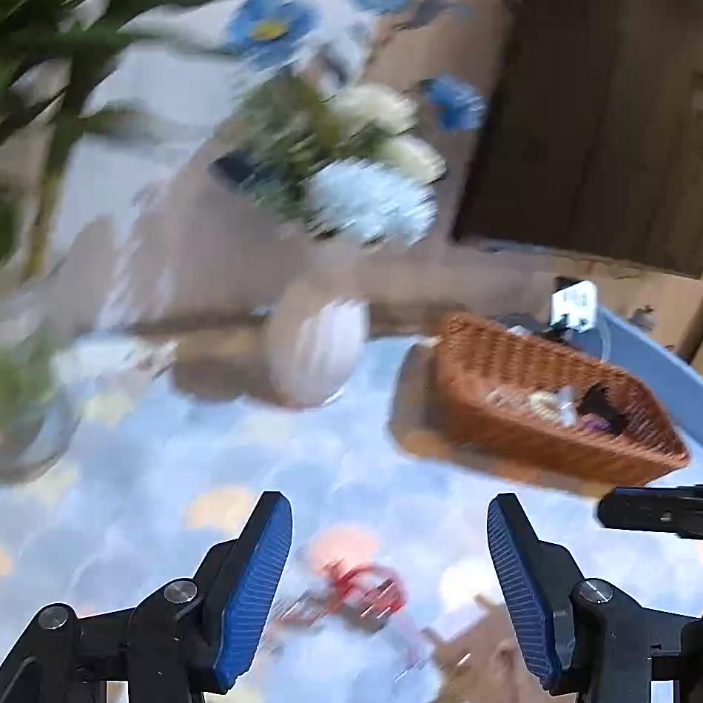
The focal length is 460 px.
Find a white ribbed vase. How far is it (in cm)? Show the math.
Location: (318, 326)
Edges: (276, 304), (365, 342)
Size in pixels = √((365 - 276)² + (342 - 304)²) = 97 px
Real size ≈ 8.5 cm
Depth = focal length × real size / size in pixels = 460 × 8.5 / 97 = 40.3 cm
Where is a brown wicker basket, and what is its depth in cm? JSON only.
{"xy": [478, 356], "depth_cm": 54.3}
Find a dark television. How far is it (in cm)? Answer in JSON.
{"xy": [614, 135], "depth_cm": 47.7}
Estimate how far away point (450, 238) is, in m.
0.456
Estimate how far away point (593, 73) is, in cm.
39.5
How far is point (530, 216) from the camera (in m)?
0.483
